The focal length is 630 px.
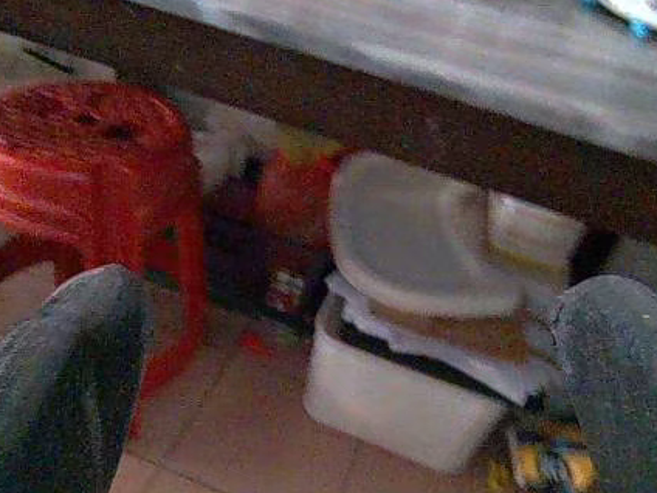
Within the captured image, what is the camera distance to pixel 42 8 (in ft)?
1.884

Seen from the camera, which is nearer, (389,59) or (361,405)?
(389,59)

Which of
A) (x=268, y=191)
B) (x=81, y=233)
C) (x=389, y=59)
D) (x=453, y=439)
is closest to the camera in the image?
(x=389, y=59)

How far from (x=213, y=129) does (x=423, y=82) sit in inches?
29.89

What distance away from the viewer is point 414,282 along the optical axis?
975 millimetres

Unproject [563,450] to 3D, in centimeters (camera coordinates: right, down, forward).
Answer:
(35.3, 30.7, 95.7)

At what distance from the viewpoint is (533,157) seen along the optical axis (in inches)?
20.02

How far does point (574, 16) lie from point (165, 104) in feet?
1.809

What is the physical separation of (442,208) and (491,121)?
2.120ft

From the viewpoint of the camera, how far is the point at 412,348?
926 millimetres

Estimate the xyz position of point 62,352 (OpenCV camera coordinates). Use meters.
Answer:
(-0.030, 0.012, 0.070)

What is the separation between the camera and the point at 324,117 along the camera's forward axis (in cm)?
55.5

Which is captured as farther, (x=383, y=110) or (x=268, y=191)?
(x=268, y=191)

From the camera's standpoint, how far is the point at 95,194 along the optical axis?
759mm

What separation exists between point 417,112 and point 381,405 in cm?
59.4

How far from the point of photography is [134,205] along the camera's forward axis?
78.4 cm

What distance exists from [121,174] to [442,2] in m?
0.423

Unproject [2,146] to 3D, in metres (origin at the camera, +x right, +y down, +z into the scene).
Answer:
(-0.399, -0.122, 0.756)

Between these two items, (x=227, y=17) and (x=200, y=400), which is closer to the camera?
(x=227, y=17)

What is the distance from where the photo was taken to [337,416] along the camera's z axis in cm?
105.5

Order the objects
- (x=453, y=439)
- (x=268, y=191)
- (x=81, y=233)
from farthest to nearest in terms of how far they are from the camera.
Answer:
(x=268, y=191) > (x=453, y=439) > (x=81, y=233)

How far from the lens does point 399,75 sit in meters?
0.488

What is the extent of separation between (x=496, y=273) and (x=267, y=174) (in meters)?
0.440
